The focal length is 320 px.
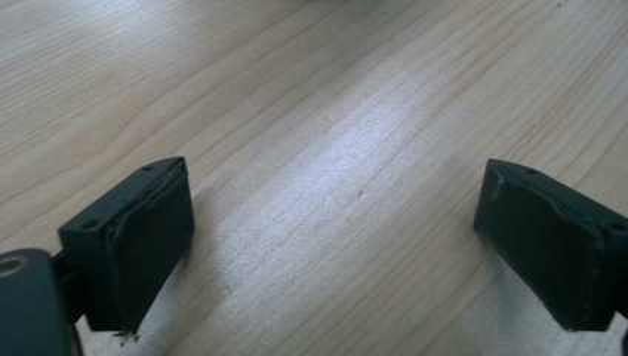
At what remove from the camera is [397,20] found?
135mm

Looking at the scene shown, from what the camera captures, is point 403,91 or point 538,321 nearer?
point 538,321

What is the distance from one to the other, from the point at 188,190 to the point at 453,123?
0.092 meters

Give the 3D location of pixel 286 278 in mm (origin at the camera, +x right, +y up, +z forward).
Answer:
(-7, -29, 93)

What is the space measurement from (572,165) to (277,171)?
10.0cm

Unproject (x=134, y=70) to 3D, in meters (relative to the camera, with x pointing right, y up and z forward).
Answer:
(-0.069, 0.041, 0.123)

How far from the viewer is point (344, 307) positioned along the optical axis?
0.090 metres

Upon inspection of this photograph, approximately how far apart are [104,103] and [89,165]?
1.00 inches

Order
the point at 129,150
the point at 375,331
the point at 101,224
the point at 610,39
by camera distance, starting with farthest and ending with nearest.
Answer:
the point at 610,39 > the point at 129,150 > the point at 375,331 > the point at 101,224

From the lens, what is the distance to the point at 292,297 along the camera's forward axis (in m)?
0.091

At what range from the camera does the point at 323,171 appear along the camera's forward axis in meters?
0.107

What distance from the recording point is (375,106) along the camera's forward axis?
11.7 centimetres

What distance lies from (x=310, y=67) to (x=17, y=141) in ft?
0.347

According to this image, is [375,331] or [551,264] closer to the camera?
[551,264]

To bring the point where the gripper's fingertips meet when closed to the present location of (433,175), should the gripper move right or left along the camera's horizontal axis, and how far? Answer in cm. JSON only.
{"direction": "right", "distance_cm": 2.9}

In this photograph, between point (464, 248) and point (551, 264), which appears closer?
point (551, 264)

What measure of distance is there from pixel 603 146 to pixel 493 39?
0.186 feet

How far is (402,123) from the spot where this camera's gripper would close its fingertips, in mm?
33

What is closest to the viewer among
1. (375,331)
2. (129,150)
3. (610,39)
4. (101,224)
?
(101,224)

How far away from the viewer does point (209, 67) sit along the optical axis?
124 millimetres

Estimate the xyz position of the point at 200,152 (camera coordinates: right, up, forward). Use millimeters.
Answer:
(-38, 9, 109)

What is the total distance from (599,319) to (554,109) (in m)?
0.085

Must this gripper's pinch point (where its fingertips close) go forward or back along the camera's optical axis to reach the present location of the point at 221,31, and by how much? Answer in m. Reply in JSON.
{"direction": "forward", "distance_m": 0.019}

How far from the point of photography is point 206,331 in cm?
8.7

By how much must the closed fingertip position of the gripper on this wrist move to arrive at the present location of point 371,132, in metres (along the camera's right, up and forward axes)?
(0.010, 0.022, 0.000)

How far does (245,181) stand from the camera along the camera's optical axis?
0.344 ft

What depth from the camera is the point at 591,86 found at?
4.78 inches
